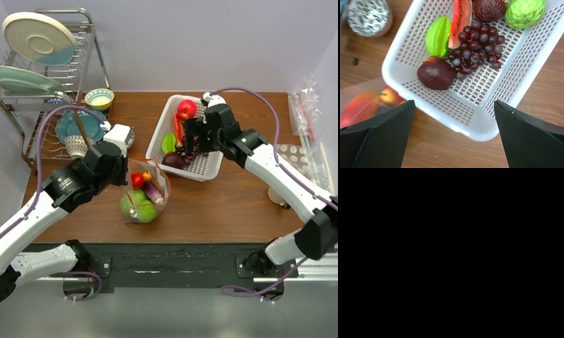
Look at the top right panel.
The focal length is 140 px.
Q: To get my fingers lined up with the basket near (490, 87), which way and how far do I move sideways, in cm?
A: right: 9.0
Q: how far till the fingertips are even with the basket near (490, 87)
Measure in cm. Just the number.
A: 13.3
